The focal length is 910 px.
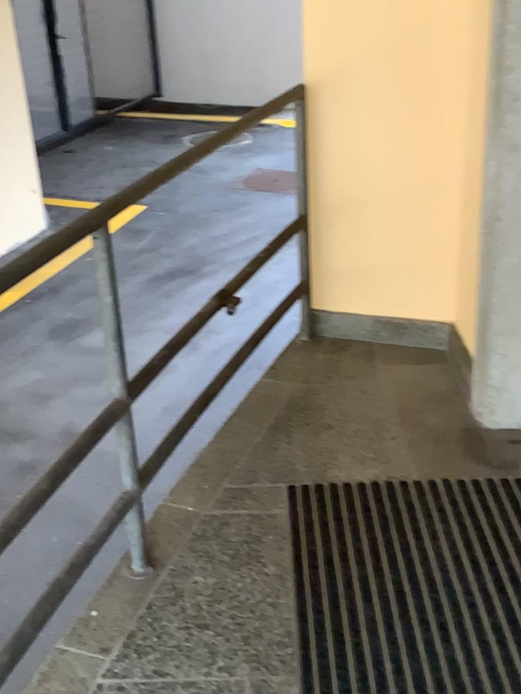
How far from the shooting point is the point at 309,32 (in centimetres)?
293

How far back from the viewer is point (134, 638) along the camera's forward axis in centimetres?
206

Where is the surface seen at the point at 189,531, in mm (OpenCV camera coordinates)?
(-185, 479, 2396)

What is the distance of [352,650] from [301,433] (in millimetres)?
888

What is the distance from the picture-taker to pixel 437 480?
255 centimetres

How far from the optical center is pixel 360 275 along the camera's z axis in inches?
129

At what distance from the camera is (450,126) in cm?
292

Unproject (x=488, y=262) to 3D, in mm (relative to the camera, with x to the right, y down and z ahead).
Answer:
(647, -241, 2602)

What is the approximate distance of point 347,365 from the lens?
3207 mm

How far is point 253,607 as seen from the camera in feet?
6.99

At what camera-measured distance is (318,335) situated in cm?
338

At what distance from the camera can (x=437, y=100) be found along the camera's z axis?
9.52ft

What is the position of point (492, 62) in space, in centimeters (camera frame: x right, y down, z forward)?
(61, -75, 238)

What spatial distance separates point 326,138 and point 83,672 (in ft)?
6.15
